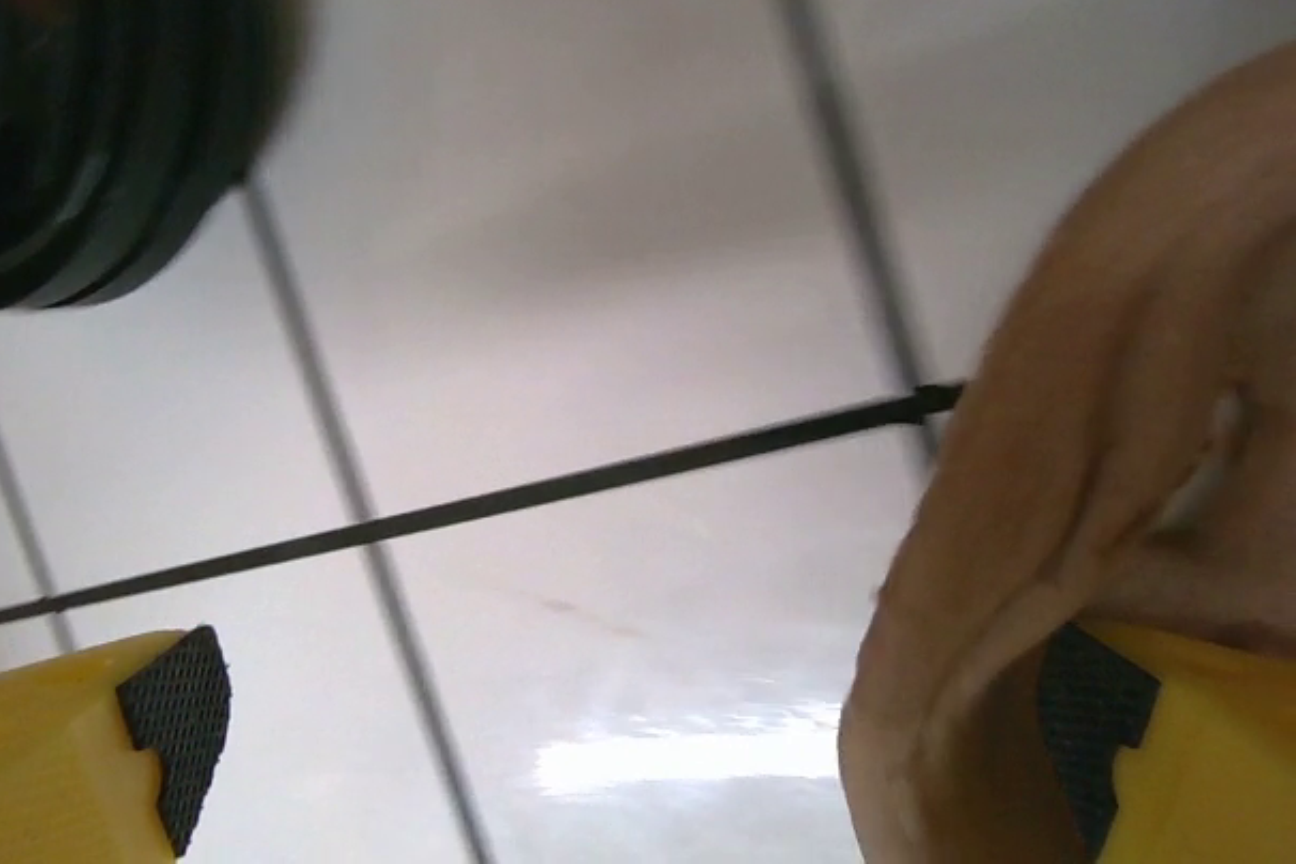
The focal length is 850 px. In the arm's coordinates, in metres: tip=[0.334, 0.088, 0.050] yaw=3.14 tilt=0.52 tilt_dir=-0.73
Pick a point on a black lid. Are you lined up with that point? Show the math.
Black lid: pixel (56, 75)
Going straight down, the gripper lands at: (728, 552)
Error right in the picture ≈ -0.111 m
Error up in the picture ≈ 0.078 m
Picture right, in the arm's axes = (cos(yaw), sin(yaw)) = (cos(3.14), sin(3.14)) = (-1.000, 0.002)
Picture up, in the arm's axes = (-sin(yaw), cos(yaw)) = (-0.002, -1.000)
Move = error right × picture right + error up × picture up = -0.111 × (-1.000, 0.002) + 0.078 × (-0.002, -1.000) = (0.111, -0.078) m
Goal = tip + move = (0.334, 0.088) + (0.111, -0.078) = (0.445, 0.010) m
Length of the move = √(0.111² + (-0.078)²) = 0.136 m
Lined up (within 0.02 m)? 0.136 ≥ 0.02, so no
